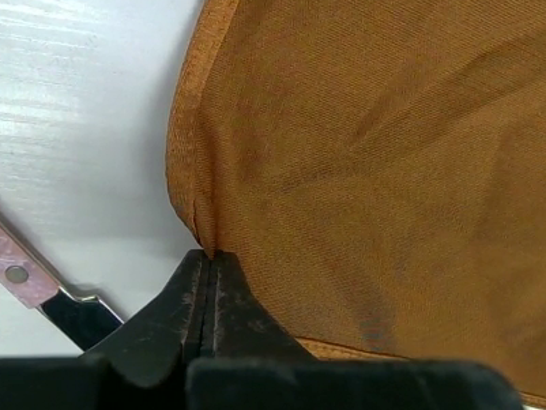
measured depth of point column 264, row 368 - 34 mm
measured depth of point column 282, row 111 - 148 mm
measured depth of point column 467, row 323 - 204 mm
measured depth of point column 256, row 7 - 135 mm
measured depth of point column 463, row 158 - 168 mm
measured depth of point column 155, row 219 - 156 mm
